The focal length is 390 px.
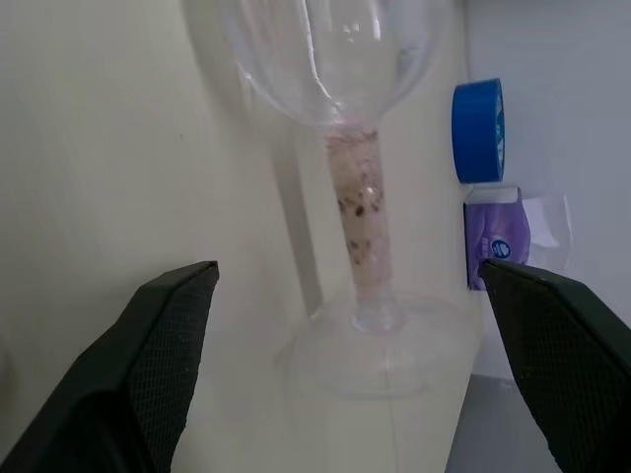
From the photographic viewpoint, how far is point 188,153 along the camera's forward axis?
10.7 centimetres

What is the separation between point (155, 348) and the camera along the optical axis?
6.4 cm

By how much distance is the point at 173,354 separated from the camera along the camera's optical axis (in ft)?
0.237

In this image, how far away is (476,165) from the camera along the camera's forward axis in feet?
1.466

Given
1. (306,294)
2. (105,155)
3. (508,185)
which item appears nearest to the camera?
(105,155)

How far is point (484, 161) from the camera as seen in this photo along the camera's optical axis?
0.441m

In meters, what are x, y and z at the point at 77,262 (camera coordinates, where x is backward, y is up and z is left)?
(-0.080, -0.005, 0.048)

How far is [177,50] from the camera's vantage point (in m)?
0.105

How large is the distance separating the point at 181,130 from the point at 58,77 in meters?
0.032

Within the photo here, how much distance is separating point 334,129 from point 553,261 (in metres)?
0.524

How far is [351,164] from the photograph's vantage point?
0.121 metres

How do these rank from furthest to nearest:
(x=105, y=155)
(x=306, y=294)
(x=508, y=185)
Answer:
(x=508, y=185), (x=306, y=294), (x=105, y=155)

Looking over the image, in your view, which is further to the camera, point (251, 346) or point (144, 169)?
point (251, 346)

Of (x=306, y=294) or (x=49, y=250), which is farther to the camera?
(x=306, y=294)

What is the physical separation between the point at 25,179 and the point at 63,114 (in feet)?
0.052

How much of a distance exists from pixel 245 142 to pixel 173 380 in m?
0.080

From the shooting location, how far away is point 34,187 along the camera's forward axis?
74 mm

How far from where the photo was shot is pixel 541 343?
0.075 metres

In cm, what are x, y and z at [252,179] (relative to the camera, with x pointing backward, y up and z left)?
(-13.0, 2.0, 1.9)

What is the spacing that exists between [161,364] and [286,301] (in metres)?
0.083

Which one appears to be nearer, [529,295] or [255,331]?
[529,295]

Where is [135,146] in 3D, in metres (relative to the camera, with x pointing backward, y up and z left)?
(-0.093, 0.023, 0.042)

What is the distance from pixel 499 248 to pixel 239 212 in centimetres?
45.9
